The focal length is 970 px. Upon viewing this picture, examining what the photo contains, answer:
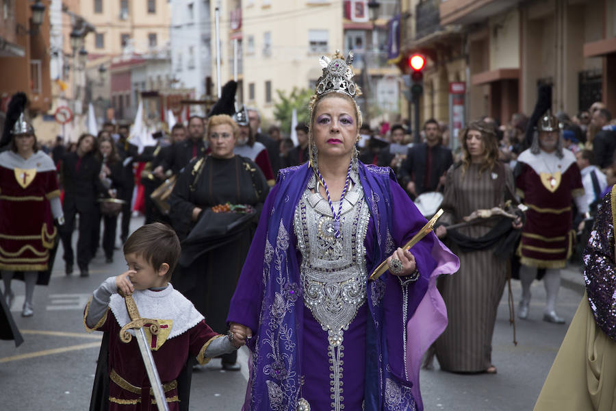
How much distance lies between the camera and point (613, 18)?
1841cm

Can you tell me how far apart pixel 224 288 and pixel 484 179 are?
2293 mm

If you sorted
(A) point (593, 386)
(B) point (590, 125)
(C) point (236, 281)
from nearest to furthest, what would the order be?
(A) point (593, 386)
(C) point (236, 281)
(B) point (590, 125)

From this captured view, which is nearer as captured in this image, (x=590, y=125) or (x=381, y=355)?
(x=381, y=355)

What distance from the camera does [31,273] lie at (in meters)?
10.7

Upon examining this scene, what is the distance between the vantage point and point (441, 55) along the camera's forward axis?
113 feet

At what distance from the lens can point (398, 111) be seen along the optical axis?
4956 centimetres

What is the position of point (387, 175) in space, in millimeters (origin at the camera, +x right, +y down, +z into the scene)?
(377, -144, 4578)

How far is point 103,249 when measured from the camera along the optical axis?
1759 centimetres

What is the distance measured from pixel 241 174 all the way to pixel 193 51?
70.7 metres

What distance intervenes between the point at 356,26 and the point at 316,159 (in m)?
64.6

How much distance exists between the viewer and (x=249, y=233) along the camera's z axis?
7828 millimetres

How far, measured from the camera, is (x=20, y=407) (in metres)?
6.81

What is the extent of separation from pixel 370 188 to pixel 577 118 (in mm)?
13202

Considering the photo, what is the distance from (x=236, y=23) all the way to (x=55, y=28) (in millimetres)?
14877

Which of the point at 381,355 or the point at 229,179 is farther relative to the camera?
the point at 229,179

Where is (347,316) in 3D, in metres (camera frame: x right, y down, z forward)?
(0.18, 0.49, 4.32)

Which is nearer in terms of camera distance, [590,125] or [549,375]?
[549,375]

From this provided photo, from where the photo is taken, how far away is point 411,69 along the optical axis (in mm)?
16875

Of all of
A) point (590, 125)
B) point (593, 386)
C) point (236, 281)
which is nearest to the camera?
point (593, 386)

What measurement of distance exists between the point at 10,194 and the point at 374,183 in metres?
7.10

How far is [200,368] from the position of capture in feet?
26.1

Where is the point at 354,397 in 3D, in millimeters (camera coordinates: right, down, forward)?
(210, 858, 4332)
